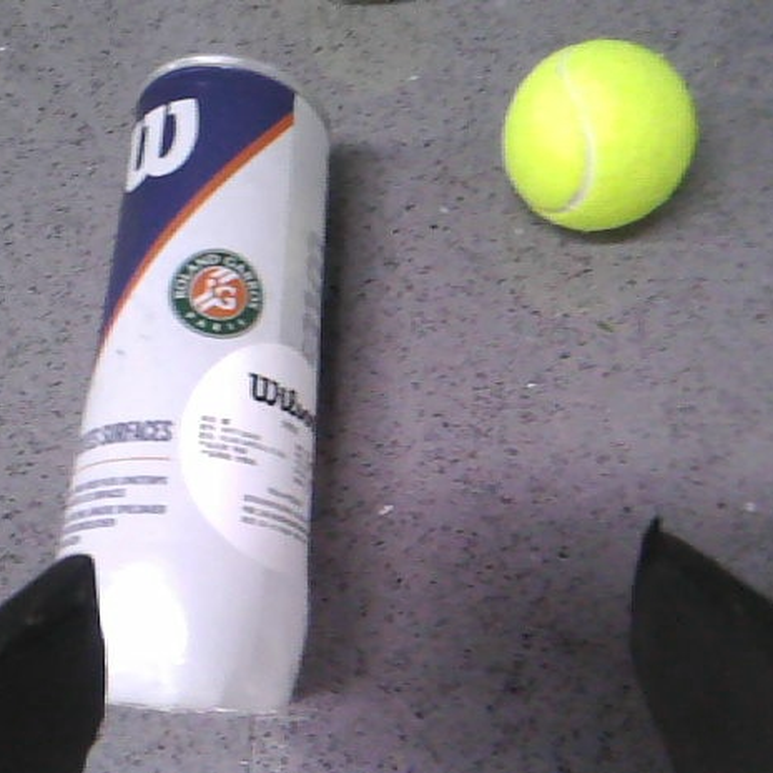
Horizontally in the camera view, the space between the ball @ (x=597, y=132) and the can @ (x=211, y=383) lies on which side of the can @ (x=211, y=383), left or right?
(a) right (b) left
(a) right
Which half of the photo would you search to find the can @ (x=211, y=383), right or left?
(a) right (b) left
(b) left
